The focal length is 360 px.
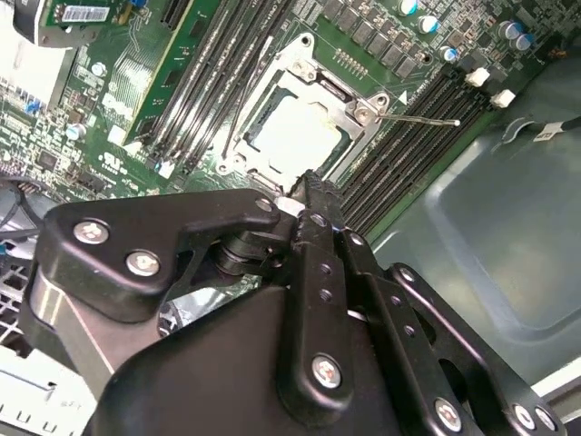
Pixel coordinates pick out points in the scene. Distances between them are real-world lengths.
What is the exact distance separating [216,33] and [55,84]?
10.1 centimetres

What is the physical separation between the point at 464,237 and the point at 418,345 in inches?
5.10

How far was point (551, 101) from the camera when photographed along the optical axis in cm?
18.5

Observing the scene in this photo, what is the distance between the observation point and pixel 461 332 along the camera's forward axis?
0.100 metres

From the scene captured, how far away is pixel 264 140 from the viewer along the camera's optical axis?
0.222m

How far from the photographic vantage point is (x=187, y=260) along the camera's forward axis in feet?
0.310

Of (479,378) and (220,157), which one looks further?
(220,157)

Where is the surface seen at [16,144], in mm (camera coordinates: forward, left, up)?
(240, 183, 48)

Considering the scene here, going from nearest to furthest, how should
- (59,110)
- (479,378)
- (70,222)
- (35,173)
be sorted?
(70,222), (479,378), (59,110), (35,173)

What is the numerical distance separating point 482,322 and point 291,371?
4.89 inches

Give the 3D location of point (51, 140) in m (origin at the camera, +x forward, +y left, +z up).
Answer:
(0.237, 0.158, 0.051)

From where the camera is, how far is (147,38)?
20.4cm

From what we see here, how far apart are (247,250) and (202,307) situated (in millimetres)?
236

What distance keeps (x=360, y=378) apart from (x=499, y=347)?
0.310 ft

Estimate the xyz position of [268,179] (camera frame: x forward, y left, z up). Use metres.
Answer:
(0.237, 0.013, 0.024)

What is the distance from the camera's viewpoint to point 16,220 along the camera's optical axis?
0.262 meters

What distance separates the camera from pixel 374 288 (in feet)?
0.313

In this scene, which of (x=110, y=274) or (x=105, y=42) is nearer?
(x=110, y=274)

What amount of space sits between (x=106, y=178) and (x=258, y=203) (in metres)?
0.178

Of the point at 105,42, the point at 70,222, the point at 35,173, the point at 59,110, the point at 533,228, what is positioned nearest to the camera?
the point at 70,222

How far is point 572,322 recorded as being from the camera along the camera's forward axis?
0.393ft

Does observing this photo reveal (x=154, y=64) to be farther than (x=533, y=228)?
Yes

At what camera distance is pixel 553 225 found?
0.150m
